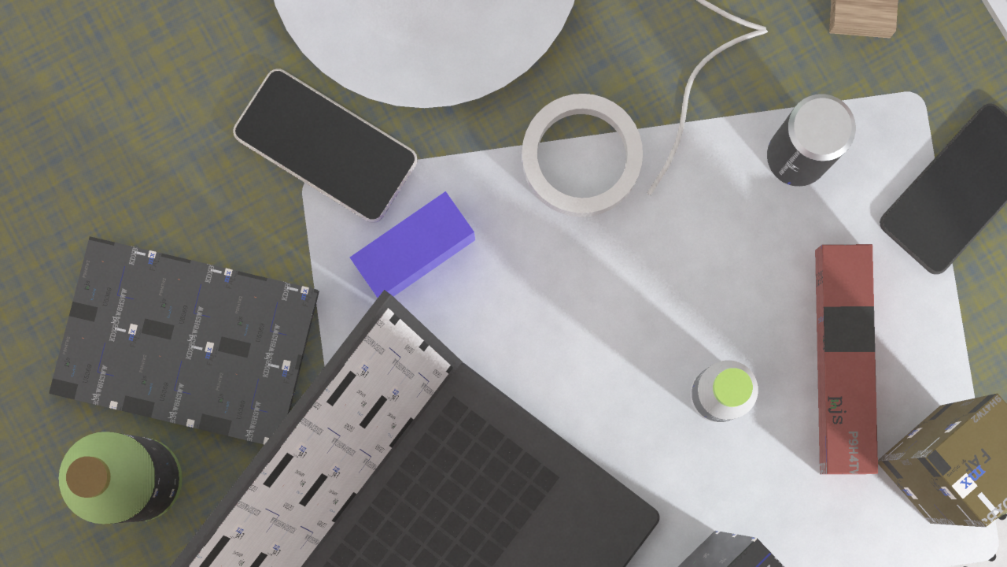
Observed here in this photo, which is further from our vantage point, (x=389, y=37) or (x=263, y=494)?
(x=389, y=37)

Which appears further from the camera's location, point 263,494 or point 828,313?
point 828,313

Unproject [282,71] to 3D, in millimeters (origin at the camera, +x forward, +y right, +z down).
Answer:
(1640, -188, -180)

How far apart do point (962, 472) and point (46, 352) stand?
2.476 ft

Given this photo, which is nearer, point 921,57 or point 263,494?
point 263,494

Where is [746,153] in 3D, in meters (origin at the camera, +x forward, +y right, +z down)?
(1.639, 0.206, -0.110)

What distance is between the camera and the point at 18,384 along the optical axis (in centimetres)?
162.0

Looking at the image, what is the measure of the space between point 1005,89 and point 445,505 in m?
0.59

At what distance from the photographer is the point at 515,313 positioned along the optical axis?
5.331ft

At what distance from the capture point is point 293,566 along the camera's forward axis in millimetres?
1569

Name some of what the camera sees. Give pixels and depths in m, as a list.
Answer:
- block (414,246): 1.579 m

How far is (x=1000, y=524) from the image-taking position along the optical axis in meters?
2.48

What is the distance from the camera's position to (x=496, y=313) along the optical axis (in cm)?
162.5

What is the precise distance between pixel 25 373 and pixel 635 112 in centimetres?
56.0

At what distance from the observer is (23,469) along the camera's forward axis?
1612mm

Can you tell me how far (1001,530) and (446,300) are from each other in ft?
3.73

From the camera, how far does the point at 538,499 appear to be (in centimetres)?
159.5

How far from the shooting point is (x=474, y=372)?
1.61 m
